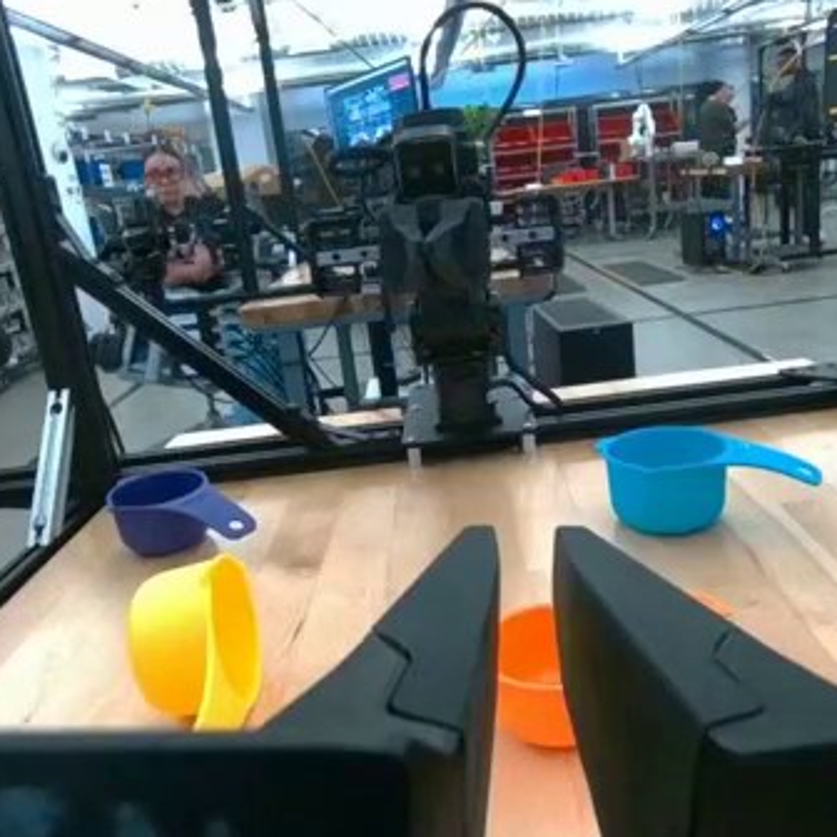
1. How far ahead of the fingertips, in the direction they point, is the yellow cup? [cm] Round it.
24 cm
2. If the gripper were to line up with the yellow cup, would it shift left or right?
Left
